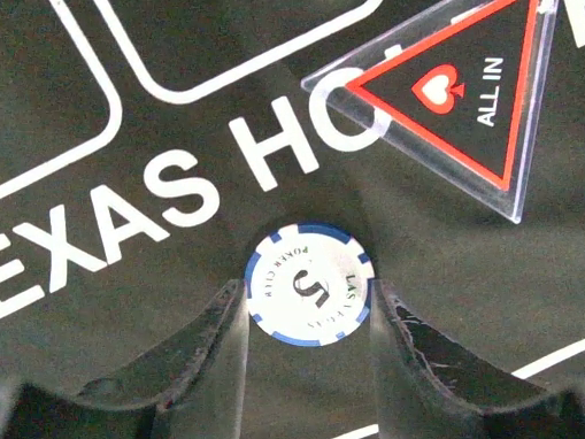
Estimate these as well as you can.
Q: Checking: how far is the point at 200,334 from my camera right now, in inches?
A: I'd say 3.9 in.
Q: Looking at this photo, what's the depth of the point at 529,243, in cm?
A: I'd estimate 14.8 cm.
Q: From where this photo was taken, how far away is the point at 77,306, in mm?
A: About 156 mm from the camera.
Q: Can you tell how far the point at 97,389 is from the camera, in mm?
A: Around 73 mm.
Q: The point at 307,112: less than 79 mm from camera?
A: No.
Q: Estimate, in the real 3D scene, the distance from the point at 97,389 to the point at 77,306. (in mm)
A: I get 91 mm.
